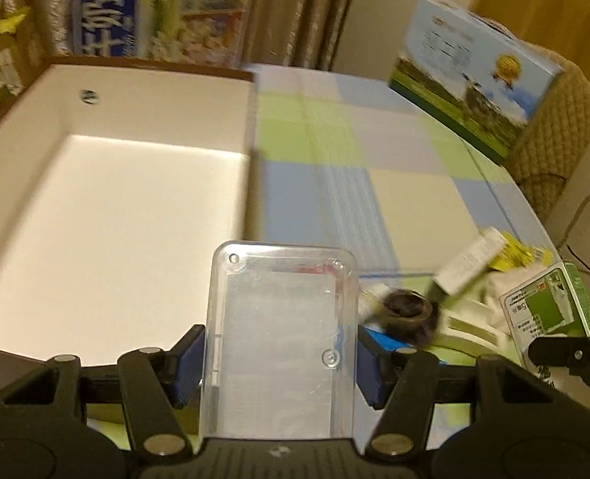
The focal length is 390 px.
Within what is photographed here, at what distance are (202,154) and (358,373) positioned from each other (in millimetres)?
397

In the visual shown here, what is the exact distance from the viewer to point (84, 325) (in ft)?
0.958

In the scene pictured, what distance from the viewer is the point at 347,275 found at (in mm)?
135

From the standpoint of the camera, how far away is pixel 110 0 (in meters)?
0.399

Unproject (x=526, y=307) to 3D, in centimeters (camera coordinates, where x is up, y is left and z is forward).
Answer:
(-7.0, -24.0, 34.8)

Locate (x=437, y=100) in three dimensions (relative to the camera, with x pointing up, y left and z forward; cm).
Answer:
(25.5, -26.5, 65.4)

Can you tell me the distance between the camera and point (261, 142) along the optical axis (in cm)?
50.8

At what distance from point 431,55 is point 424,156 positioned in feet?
0.685

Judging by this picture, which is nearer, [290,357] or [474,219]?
[290,357]

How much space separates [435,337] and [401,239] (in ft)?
0.458

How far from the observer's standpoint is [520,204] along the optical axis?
564 millimetres

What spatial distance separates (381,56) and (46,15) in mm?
1336

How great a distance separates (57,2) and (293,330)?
1.700m

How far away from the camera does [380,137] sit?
0.584 metres

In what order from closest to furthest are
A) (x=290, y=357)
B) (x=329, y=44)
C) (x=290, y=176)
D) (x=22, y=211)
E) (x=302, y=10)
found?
1. (x=290, y=357)
2. (x=22, y=211)
3. (x=290, y=176)
4. (x=302, y=10)
5. (x=329, y=44)

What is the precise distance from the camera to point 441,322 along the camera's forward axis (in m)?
0.348

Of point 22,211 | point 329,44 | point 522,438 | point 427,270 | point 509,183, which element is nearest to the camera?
point 522,438

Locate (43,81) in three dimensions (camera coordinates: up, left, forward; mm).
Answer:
(176, 276, 339)

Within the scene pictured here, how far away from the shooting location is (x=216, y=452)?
0.058 meters

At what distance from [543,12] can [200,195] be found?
31.94 inches

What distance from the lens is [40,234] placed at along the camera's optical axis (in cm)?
33.7

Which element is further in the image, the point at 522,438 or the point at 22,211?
the point at 22,211

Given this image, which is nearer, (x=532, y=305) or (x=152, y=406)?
(x=152, y=406)
